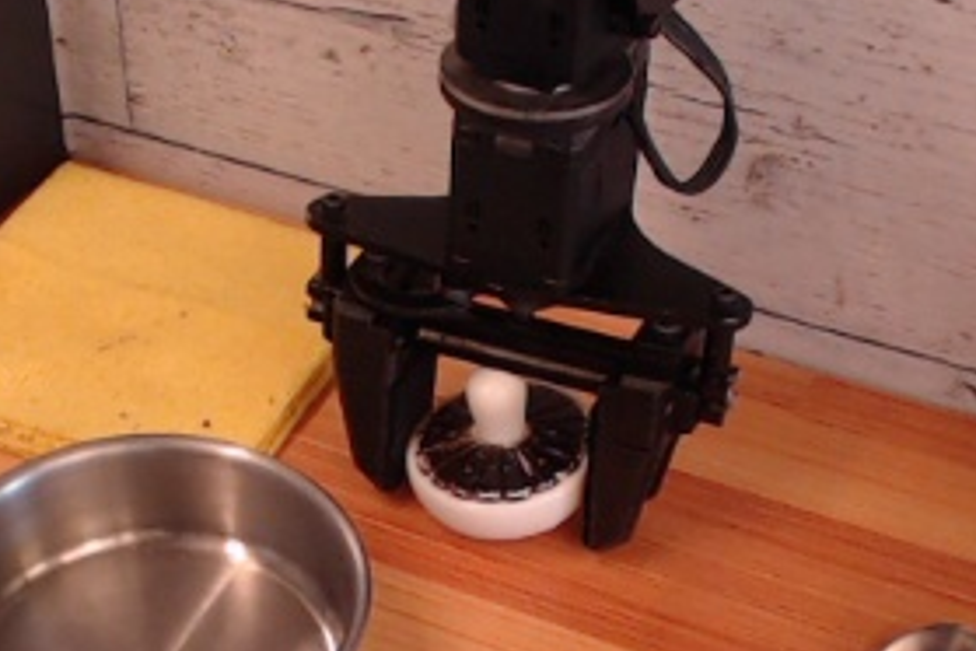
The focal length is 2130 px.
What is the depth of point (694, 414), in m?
0.47
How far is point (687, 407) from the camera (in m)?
0.47
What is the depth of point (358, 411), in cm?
49.6
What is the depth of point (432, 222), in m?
0.48
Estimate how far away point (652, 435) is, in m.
0.46
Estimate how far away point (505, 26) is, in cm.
42.3
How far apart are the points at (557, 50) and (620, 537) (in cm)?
11.7
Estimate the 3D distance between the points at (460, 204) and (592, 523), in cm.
8.1
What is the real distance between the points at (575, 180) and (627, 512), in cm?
8.0
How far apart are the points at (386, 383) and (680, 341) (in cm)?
7.0
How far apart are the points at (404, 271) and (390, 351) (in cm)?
2.0
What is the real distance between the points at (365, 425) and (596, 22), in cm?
11.6
